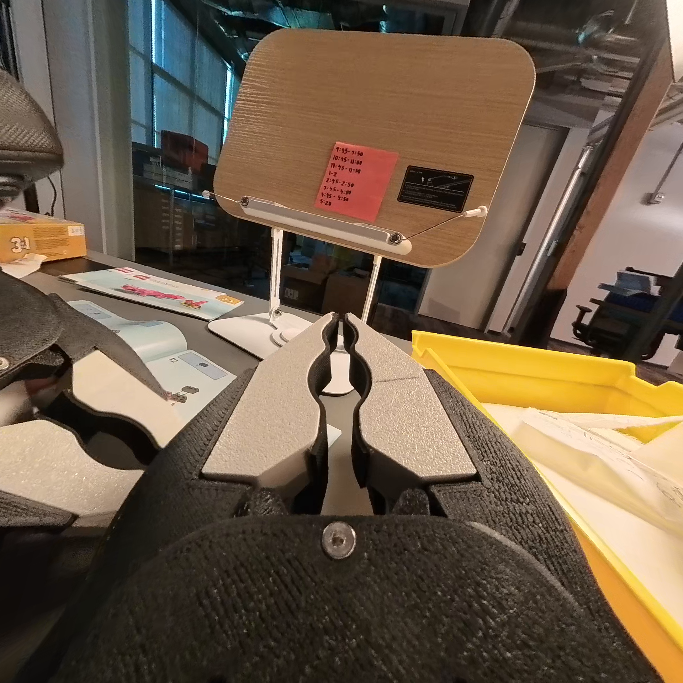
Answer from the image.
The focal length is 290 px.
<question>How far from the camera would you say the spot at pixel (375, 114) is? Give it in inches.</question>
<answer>The depth is 12.7 in.</answer>
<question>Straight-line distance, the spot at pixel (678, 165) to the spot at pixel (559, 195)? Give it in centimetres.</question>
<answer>Best guess: 163.5 cm.</answer>
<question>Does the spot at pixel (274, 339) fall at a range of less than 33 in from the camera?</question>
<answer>yes</answer>
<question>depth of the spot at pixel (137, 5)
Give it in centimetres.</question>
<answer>301.8 cm, roughly.</answer>
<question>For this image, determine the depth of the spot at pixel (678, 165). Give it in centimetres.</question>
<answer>Roughly 347.1 cm from the viewpoint.</answer>
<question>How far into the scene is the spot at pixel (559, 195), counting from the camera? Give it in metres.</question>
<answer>It's about 3.308 m away.</answer>
